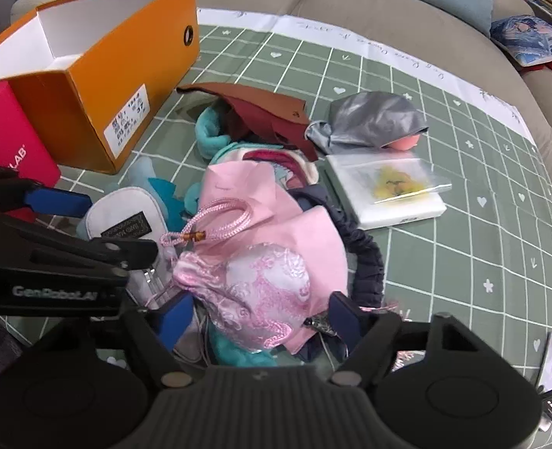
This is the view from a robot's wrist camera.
<question>dist pixel [14, 249] to pixel [278, 263] in inches? Just the number.</question>
<answer>4.7</answer>
<question>Find which of pixel [93, 54] and pixel [14, 249] lies farther from the camera.</question>
<answer>pixel [93, 54]</answer>
<question>Please report how much more distance separates the camera from pixel [96, 187] than from pixel [278, 263]. Use inches. Just the number.</question>
<answer>2.7</answer>
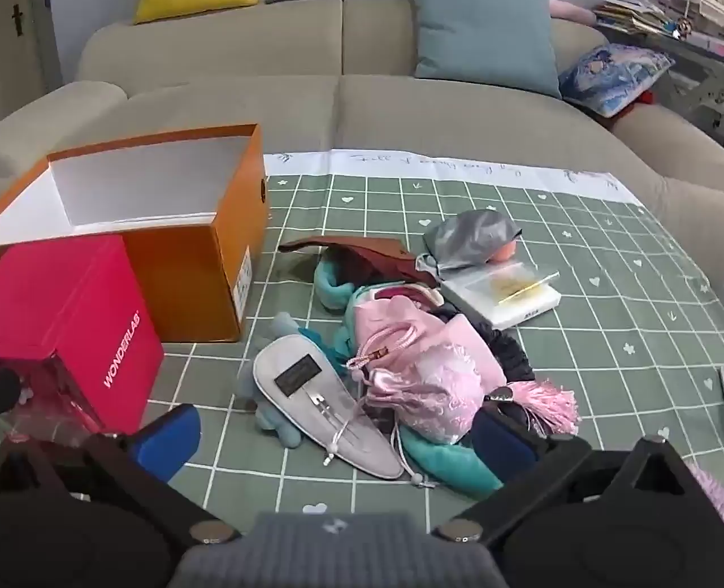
<question>dist pixel [333, 15] to pixel [63, 345] in inches? Just the number.</question>
<answer>49.2</answer>
<question>Find which of pixel [333, 15] and pixel [680, 393] lies farther from the camera.</question>
<answer>pixel [333, 15]</answer>
<question>Please report how much more distance separates the camera from pixel [281, 454] than from pixel [63, 345]. Use inches. Just the number.</question>
<answer>2.9</answer>
